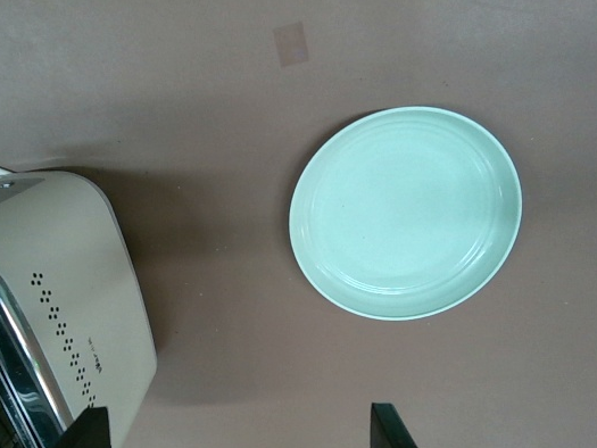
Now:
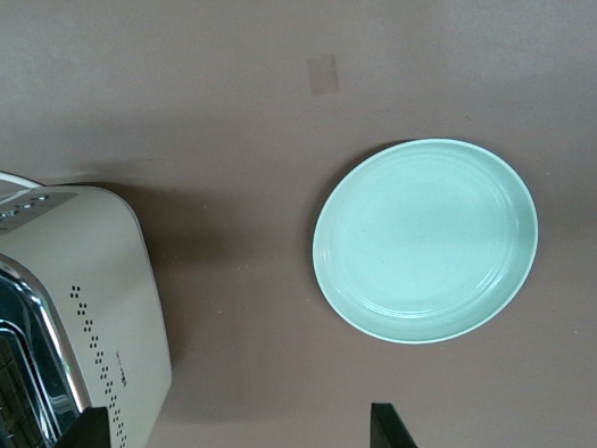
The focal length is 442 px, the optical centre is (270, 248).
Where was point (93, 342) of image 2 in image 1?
[60, 330]
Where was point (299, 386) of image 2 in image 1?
[286, 365]
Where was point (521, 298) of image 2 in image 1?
[508, 270]
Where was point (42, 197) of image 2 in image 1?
[7, 184]
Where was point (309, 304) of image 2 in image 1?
[291, 283]
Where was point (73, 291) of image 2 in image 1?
[34, 278]
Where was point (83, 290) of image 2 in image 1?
[46, 277]
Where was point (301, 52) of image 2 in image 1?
[267, 21]
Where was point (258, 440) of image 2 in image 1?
[249, 420]
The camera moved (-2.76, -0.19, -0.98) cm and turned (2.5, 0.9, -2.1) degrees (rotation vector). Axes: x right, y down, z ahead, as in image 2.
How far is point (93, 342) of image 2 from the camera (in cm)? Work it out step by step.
Match in image 1: (60, 330)
Lens distortion: small
With the camera's turn undone = (60, 330) rotated by (-2.5, -0.9, 2.1) degrees = (46, 343)
Disparity in x = 46 - 93 = -47 px
Pixels from centre = 46 - 270 = -224 px
Depth = (focal length * move right - pixels from centre * move ahead) / disparity = (442 * (-2.76) - (-224) * (-0.98)) / (-47) = (-1219.92 - 219.52) / (-47) = -1439.44 / (-47) = 30.6 cm
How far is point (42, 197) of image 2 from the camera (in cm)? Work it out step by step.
Match in image 1: (7, 184)
Lens distortion: small
With the camera's turn undone = (7, 184) rotated by (-2.5, -0.9, 2.1) degrees = (1, 193)
Disparity in x = 1 - 42 = -41 px
Pixels from centre = 1 - 270 = -269 px
Depth = (focal length * move right - pixels from centre * move ahead) / disparity = (442 * (-2.76) - (-269) * (-0.98)) / (-41) = (-1219.92 - 263.62) / (-41) = -1483.54 / (-41) = 36.2 cm
